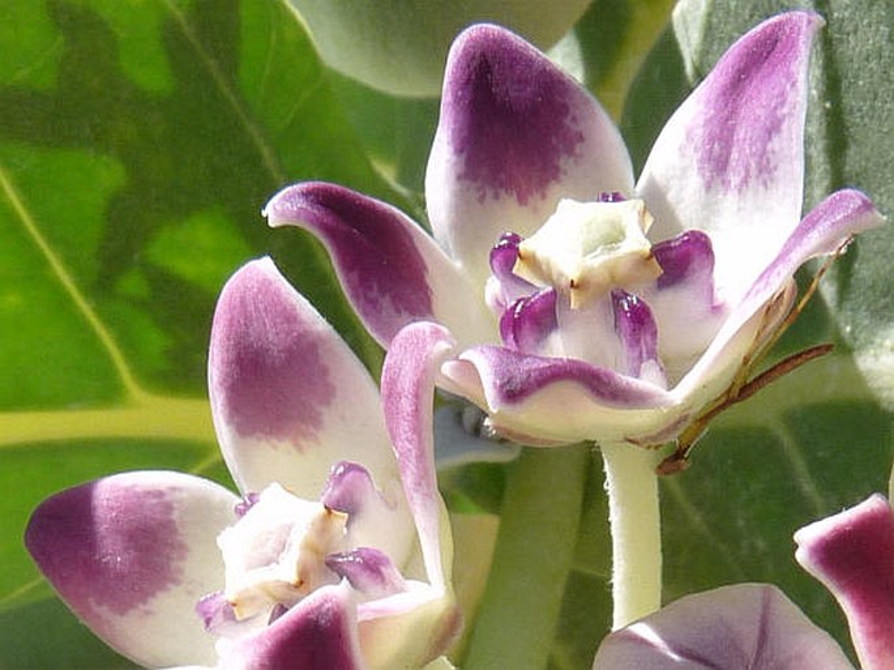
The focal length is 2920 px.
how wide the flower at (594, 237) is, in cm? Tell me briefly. The physical width of the flower at (594, 237) comes out to 2.2 cm.
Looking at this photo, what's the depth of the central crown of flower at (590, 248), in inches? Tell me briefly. Looking through the camera, the central crown of flower at (590, 248) is about 4.8 in away.
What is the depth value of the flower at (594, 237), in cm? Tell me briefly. In this image, the depth of the flower at (594, 237) is roughly 12.2 cm.
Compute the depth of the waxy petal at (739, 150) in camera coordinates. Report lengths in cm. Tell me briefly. The depth of the waxy petal at (739, 150) is 12.3 cm.
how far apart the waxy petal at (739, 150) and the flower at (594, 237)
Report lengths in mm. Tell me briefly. The waxy petal at (739, 150) and the flower at (594, 237) sit about 7 mm from each other.
